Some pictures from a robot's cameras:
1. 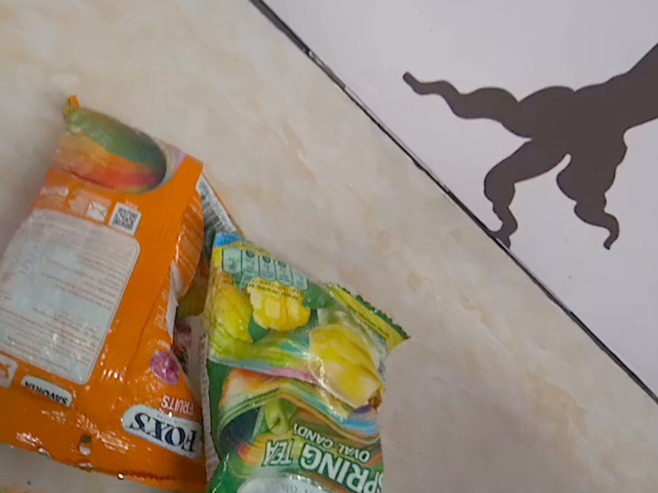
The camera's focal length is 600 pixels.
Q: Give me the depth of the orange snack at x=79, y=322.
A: Around 22.7 cm.
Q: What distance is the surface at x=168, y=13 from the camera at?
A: Approximately 41.1 cm.
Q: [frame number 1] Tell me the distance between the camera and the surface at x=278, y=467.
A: I'd say 26.5 cm.
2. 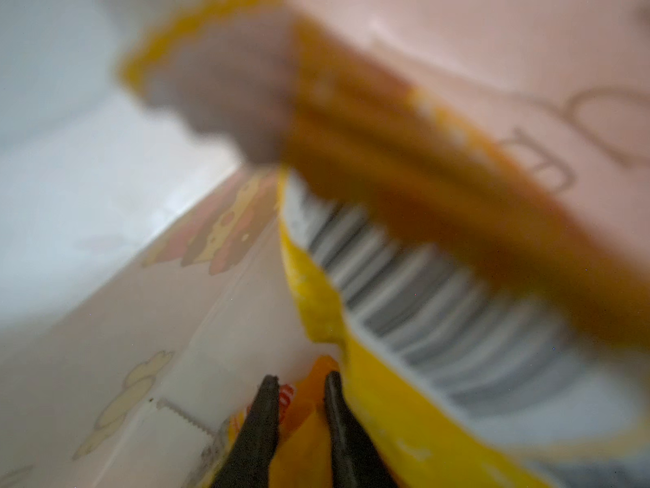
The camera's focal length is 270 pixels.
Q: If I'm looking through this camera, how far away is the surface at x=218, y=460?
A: Estimated at 11.5 cm.
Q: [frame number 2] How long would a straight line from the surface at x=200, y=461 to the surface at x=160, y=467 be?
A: About 1.8 cm, straight-line.
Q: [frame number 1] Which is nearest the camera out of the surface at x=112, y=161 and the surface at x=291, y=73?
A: The surface at x=112, y=161 is nearer the lens.
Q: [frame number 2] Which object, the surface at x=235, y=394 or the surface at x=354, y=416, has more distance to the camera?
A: The surface at x=235, y=394 is further.
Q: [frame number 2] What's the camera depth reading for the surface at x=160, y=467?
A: The camera is 11.5 cm from the surface at x=160, y=467.
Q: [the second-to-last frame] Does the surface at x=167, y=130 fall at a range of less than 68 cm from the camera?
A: Yes
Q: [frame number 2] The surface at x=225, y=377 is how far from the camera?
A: 11.2 cm.
